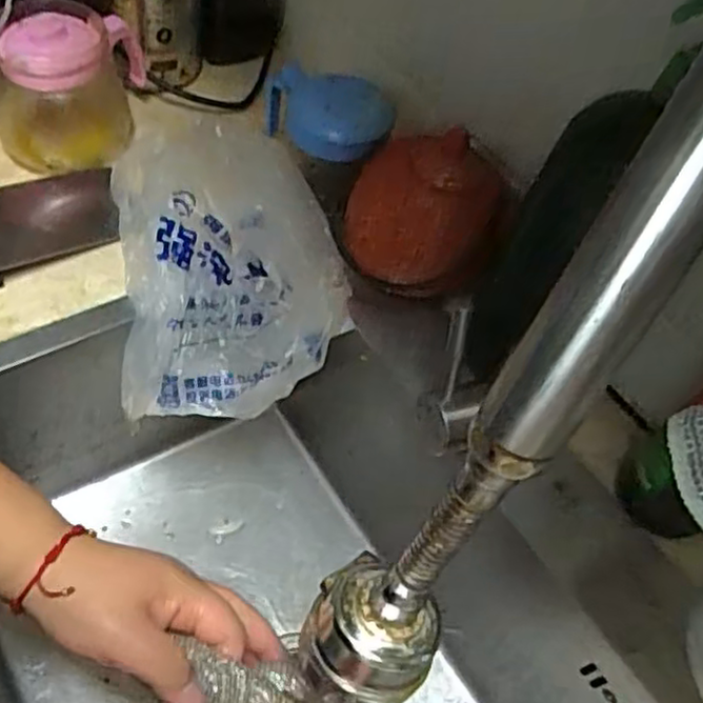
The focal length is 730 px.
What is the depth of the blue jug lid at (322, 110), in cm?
58.4
